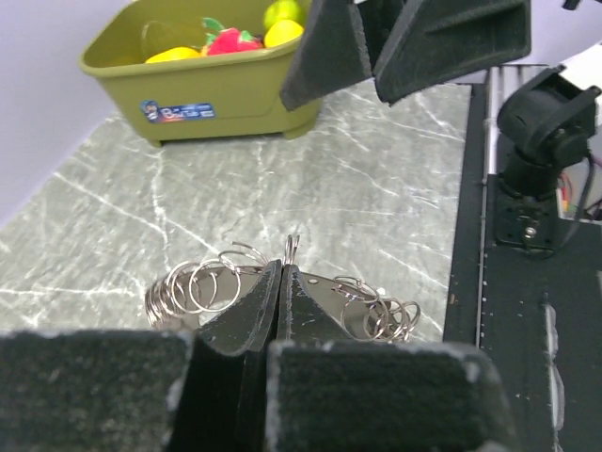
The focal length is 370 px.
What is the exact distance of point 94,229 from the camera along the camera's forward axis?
577 mm

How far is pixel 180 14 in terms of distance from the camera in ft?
2.315

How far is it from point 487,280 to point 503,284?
1.7 centimetres

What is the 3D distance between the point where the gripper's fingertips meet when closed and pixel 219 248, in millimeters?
377

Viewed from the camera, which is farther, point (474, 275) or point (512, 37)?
point (474, 275)

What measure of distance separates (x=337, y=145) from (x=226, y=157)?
0.618ft

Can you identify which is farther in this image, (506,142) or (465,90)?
(465,90)

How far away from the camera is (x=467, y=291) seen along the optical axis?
0.417m

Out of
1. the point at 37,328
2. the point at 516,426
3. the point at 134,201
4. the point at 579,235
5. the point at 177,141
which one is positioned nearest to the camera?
the point at 516,426

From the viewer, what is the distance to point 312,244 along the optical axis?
49.0 centimetres

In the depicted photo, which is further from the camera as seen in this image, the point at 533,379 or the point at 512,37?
the point at 533,379

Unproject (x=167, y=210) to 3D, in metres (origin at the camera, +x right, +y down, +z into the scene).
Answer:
(-0.206, -0.028, 0.574)

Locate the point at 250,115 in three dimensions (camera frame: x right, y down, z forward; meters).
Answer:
(-0.077, -0.178, 0.580)

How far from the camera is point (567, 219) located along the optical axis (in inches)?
17.30

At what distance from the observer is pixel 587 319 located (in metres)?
0.371

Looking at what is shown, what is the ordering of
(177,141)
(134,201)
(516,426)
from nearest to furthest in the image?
(516,426) < (134,201) < (177,141)

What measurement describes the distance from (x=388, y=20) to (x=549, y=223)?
1.114 feet

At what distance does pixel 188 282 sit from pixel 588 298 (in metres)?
0.459

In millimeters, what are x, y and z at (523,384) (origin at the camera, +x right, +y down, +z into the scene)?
(213, 149, 347)

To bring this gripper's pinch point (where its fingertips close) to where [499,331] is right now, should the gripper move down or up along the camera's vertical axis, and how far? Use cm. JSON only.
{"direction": "down", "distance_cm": 9.0}

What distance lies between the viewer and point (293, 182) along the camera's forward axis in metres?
0.566

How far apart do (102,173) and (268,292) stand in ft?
2.163

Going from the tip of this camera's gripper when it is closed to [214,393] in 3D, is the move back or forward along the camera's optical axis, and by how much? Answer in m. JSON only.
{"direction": "back", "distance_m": 0.104}

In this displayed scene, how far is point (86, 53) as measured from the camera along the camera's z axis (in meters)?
0.579

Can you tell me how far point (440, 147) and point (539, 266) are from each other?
228 mm

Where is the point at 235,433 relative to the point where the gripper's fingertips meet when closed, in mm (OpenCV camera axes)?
(-4, 15, -91)

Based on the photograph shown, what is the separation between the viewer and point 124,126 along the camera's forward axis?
0.739m
